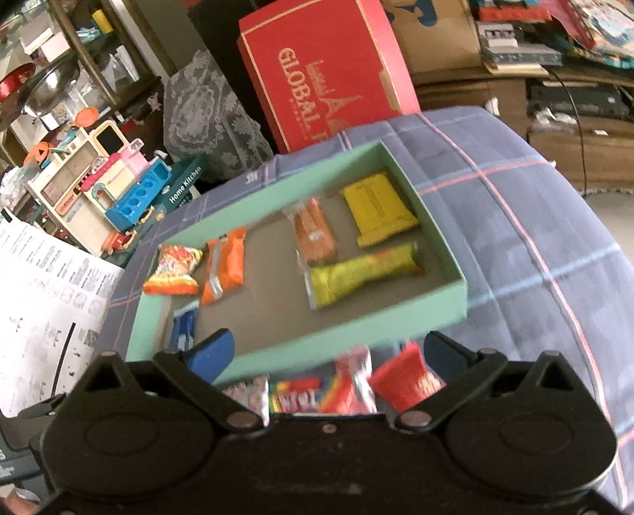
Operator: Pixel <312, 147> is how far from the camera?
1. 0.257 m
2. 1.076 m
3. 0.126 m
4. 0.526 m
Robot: 4
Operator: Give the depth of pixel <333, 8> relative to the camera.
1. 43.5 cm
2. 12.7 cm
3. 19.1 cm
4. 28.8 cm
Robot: 1
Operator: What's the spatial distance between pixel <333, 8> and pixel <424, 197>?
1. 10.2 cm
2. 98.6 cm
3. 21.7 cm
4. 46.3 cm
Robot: 4
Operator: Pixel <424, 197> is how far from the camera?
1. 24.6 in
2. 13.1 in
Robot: 2
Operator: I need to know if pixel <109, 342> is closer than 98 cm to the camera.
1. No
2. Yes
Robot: 2
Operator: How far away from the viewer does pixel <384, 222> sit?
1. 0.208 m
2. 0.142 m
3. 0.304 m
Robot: 3
